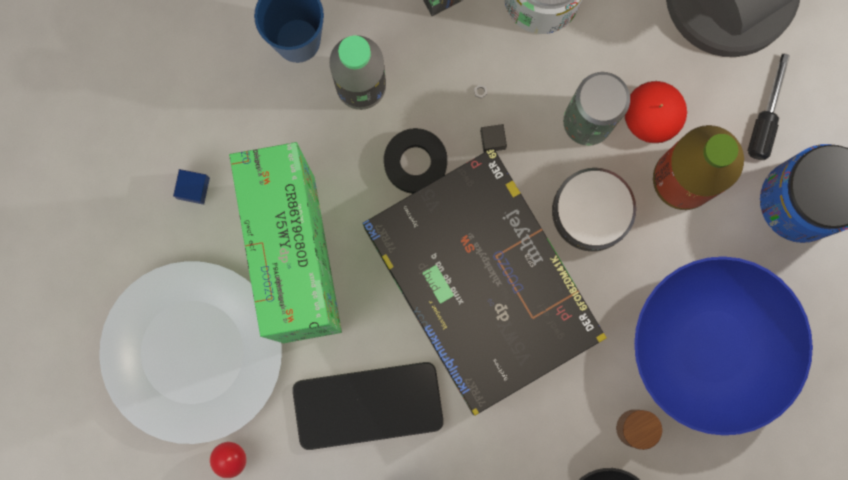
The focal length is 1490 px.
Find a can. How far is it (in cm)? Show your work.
Location: (594, 209)
Edges: (552, 210), (635, 210)
Apparent span = 635 - 552 = 83 px
Actual span: about 8.5 cm
Depth = focal length * actual span / apparent span = 1490 * 8.5 / 83 = 152.6 cm
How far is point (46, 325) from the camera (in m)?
1.559
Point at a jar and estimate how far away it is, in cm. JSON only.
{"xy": [808, 194], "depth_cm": 145.0}
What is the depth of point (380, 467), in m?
1.546
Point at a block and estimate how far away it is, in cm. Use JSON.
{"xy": [191, 186], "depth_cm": 154.4}
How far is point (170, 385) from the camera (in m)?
1.549
